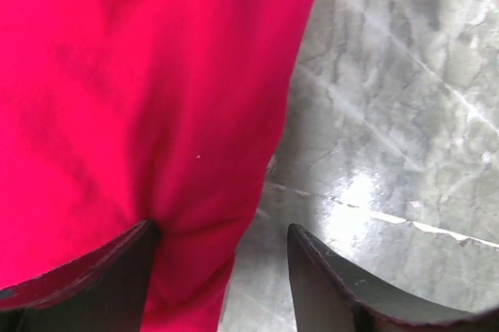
Sideways, where's the cloth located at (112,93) compared to the fingertips in cm?
Left by 3.8 centimeters
Estimate the camera's range to the cloth. In cm, please.
13.0 centimeters
